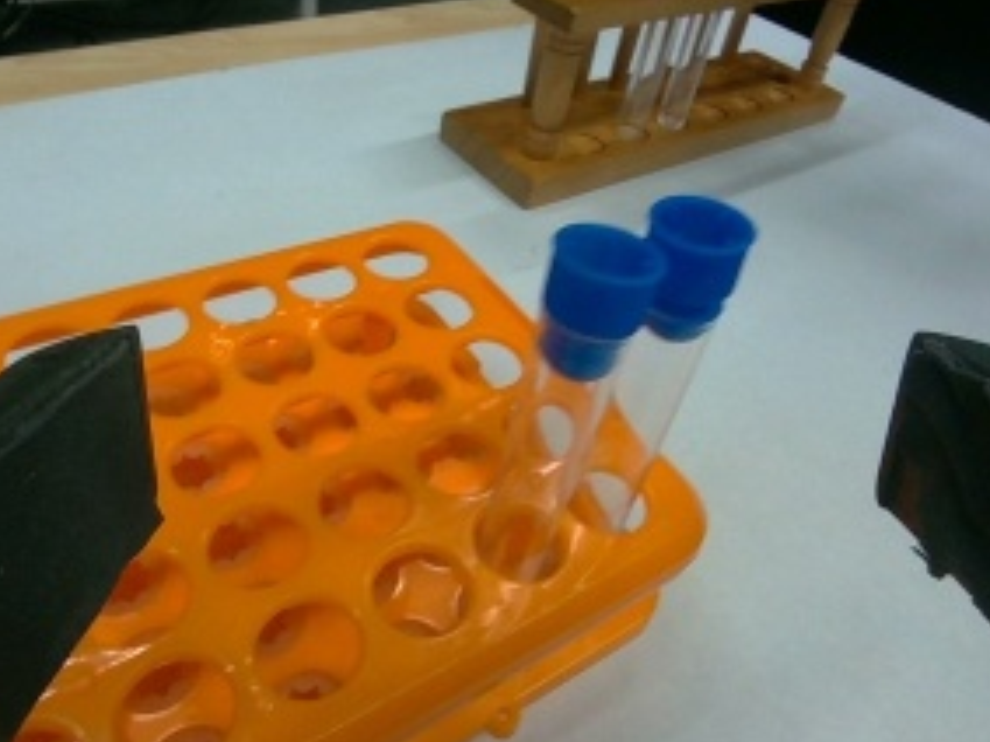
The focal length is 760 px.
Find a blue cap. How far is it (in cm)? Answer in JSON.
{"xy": [704, 232], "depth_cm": 11.7}
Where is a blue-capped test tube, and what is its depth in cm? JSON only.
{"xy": [606, 271], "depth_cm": 10.6}
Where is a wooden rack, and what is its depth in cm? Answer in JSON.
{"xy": [543, 141], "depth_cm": 32.7}
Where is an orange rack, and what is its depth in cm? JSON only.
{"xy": [306, 624], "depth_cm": 13.4}
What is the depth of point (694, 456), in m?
0.236
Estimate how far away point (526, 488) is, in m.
0.137
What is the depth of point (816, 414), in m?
0.257
